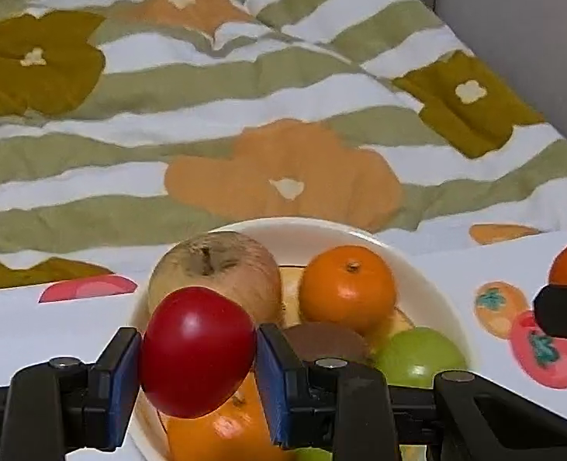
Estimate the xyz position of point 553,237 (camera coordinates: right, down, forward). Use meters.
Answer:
(0.225, 0.007, 0.443)

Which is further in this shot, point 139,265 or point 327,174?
point 327,174

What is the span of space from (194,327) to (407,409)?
59mm

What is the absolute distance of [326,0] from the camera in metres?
1.017

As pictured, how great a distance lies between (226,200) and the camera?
2.220 ft

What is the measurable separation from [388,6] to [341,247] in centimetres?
79.3

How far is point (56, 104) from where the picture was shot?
779mm

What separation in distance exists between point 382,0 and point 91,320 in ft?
2.844

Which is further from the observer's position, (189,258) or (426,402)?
(189,258)

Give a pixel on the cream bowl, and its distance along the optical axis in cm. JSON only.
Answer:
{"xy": [424, 289], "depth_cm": 35.0}

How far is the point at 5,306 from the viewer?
0.343 m

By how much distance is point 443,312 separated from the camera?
1.114 feet

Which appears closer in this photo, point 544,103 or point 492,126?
point 492,126

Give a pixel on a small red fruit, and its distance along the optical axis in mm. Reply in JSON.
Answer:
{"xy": [197, 350], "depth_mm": 138}

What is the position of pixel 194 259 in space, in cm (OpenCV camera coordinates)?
(-4.6, 1.5, 30.0)

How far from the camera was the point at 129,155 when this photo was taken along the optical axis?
723 millimetres

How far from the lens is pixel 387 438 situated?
82 mm

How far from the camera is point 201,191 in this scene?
0.684 m

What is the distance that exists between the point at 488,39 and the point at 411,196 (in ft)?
2.391
